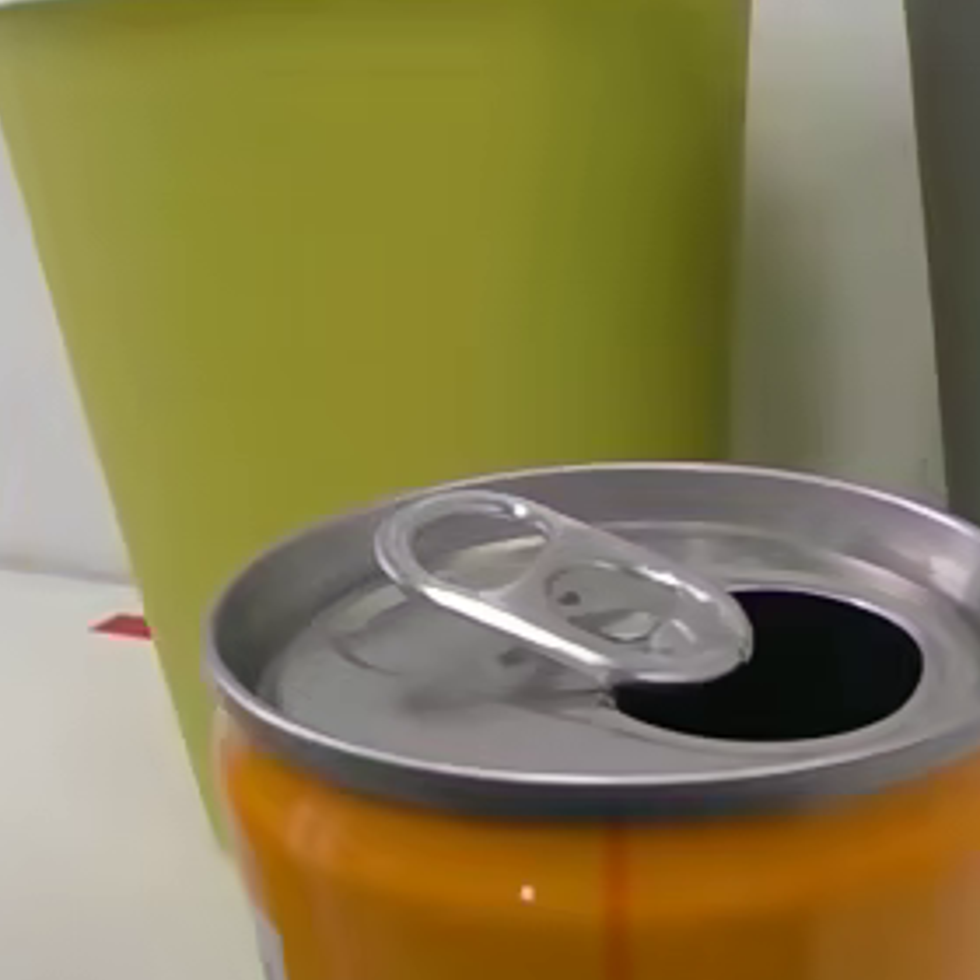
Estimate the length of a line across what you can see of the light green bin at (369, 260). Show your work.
Real size ≈ 17.3 cm
Edges: (89, 419), (739, 211)
Size in the image = sqrt((739 - 89)^2 + (419 - 211)^2) = 682 px
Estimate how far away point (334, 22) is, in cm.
26.9
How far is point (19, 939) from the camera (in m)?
0.36
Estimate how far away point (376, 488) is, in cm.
31.7
